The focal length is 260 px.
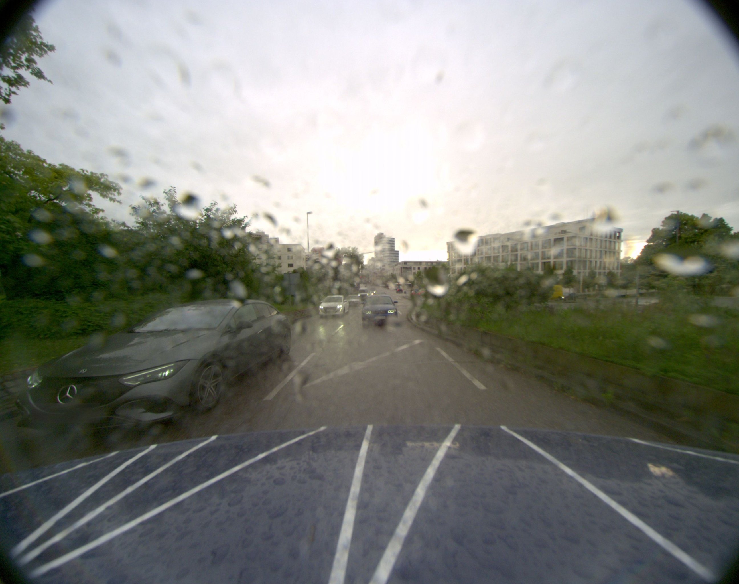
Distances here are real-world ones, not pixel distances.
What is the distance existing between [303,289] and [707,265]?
90.4ft

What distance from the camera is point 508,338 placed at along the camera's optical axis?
5.75 m

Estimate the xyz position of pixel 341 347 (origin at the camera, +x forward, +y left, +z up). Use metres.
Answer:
(8.06, 0.91, -1.62)

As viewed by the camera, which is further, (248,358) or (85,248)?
(85,248)

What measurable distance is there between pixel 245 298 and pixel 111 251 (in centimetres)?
656

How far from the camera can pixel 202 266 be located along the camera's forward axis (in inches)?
457

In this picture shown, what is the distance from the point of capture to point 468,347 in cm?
628

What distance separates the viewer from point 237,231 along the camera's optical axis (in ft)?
40.8

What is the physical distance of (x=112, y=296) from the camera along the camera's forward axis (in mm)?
7943

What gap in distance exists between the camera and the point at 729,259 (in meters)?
15.4

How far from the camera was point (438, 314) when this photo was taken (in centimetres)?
990

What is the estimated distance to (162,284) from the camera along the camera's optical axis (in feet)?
35.4

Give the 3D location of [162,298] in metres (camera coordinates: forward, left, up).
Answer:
(9.55, 7.66, -0.13)

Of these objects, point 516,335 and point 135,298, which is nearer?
point 516,335

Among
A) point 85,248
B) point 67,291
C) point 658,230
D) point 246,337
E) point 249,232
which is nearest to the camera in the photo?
point 246,337

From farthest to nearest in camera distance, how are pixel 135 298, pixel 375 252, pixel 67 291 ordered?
pixel 375 252
pixel 135 298
pixel 67 291

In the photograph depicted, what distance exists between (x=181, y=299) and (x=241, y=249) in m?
4.98

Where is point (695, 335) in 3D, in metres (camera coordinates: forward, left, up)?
(3.42, -4.28, -0.53)

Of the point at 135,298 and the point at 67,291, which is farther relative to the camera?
the point at 135,298

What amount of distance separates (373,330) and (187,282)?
8.09 metres

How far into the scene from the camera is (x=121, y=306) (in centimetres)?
804

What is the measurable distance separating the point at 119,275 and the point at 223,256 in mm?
4601

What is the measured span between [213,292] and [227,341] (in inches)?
402
